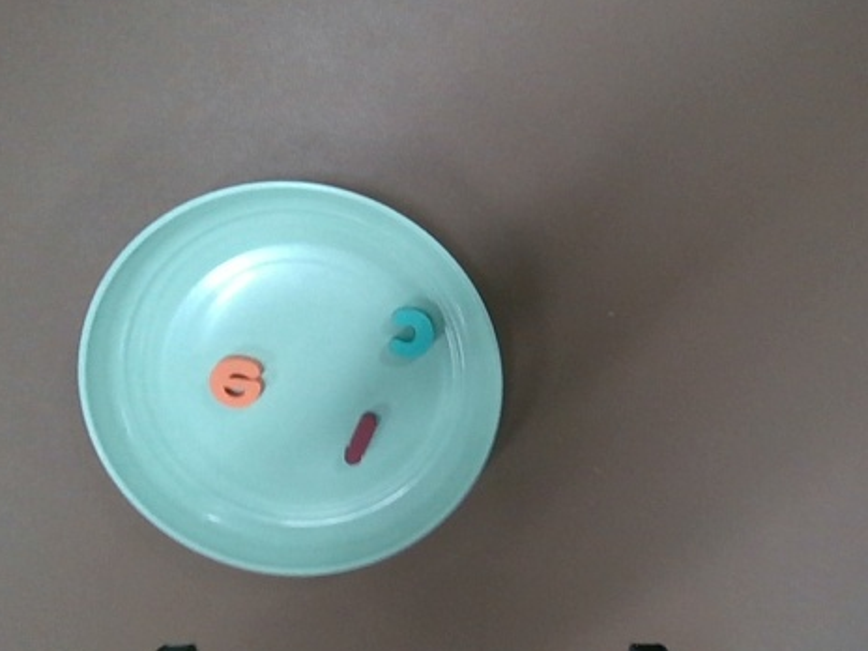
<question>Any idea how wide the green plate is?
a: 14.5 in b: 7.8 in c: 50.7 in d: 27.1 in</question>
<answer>b</answer>
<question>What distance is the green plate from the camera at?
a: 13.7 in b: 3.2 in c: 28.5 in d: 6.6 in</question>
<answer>a</answer>
